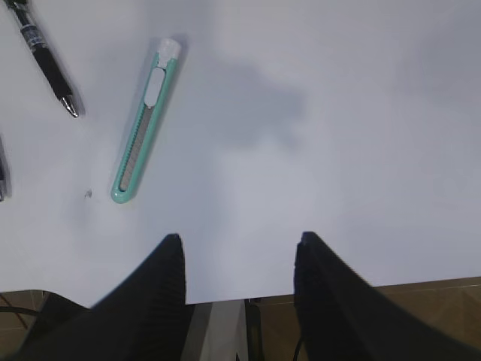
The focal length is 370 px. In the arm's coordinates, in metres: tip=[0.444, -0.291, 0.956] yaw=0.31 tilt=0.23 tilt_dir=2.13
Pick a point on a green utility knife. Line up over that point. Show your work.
Green utility knife: at (162, 69)
Going straight down, the gripper lands at: (247, 156)
Error right in the image ~ -0.061 m
Error up in the image ~ 0.065 m
Image right, in the arm's axes = (cos(yaw), sin(yaw)) = (cos(0.31), sin(0.31)) = (0.952, 0.305)
Image up, in the arm's axes = (-sin(yaw), cos(yaw)) = (-0.305, 0.952)
Move = error right * image right + error up * image up = -0.061 * (0.952, 0.305) + 0.065 * (-0.305, 0.952) = (-0.078, 0.043) m
Goal = tip + move = (0.444, -0.291) + (-0.078, 0.043) = (0.366, -0.248) m
Length of the move = sqrt((-0.078)**2 + 0.043**2) = 0.089 m
Lined up before the move (within 0.02 m)? 0.089 >= 0.02, so no
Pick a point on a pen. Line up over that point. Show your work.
Pen: at (64, 88)
Going straight down, the gripper lands at: (247, 156)
Error right in the image ~ -0.135 m
Error up in the image ~ 0.051 m
Image right, in the arm's axes = (cos(yaw), sin(yaw)) = (cos(0.31), sin(0.31)) = (0.952, 0.305)
Image up, in the arm's axes = (-sin(yaw), cos(yaw)) = (-0.305, 0.952)
Move = error right * image right + error up * image up = -0.135 * (0.952, 0.305) + 0.051 * (-0.305, 0.952) = (-0.144, 0.007) m
Goal = tip + move = (0.444, -0.291) + (-0.144, 0.007) = (0.300, -0.284) m
Length of the move = sqrt((-0.144)**2 + 0.007**2) = 0.144 m
Lined up before the move (within 0.02 m)? 0.144 >= 0.02, so no
